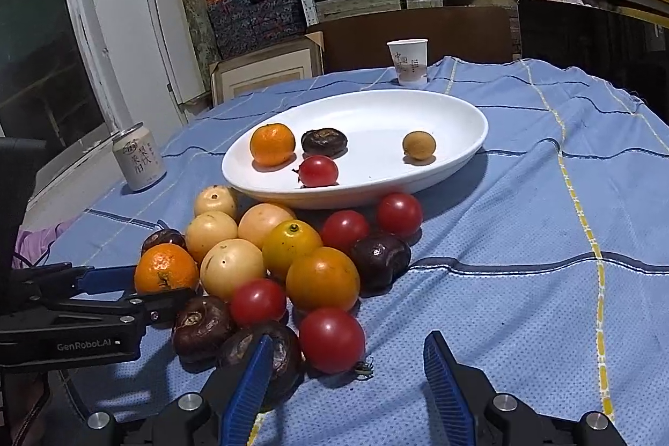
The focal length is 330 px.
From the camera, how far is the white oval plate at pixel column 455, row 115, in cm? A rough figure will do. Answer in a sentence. The range from the camera to the white oval plate at pixel column 455, row 115 is 31 centimeters.
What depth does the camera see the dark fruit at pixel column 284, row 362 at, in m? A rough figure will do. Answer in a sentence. The estimated depth of the dark fruit at pixel column 284, row 362 from the camera is 0.14 meters.
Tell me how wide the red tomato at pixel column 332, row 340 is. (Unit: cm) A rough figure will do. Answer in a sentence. The true width of the red tomato at pixel column 332, row 340 is 3 centimeters.
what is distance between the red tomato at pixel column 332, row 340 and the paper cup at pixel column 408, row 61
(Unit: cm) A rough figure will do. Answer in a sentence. Measured point to point, the red tomato at pixel column 332, row 340 and the paper cup at pixel column 408, row 61 are 53 centimeters apart.
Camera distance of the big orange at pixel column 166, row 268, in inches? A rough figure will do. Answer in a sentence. Relative to the camera, the big orange at pixel column 166, row 268 sits at a depth of 7 inches.
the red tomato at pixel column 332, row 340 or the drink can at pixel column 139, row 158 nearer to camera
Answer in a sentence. Of the drink can at pixel column 139, row 158 and the red tomato at pixel column 332, row 340, the one nearer the lens is the red tomato.
